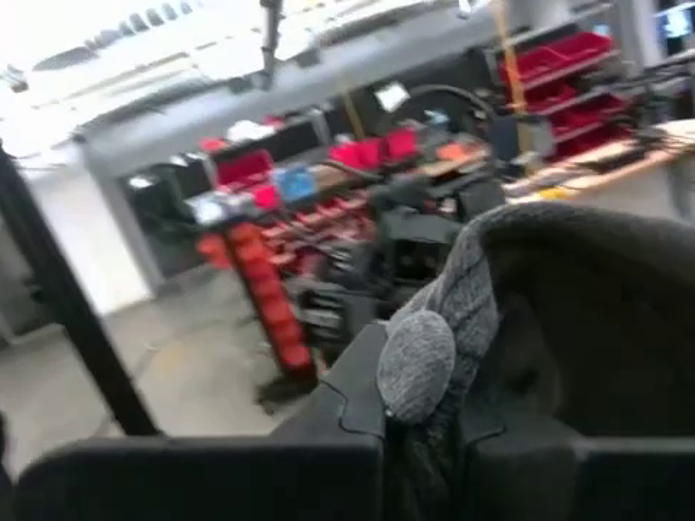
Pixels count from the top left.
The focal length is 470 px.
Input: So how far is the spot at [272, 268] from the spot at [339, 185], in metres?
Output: ~0.680 m.
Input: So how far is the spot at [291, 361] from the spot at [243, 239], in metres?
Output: ~0.820 m.
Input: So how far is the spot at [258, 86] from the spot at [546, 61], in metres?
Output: ~3.167 m.
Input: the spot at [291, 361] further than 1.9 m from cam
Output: Yes.
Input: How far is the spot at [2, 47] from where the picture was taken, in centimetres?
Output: ~338.3 cm.
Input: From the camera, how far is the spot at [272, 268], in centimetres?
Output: ~269.4 cm.
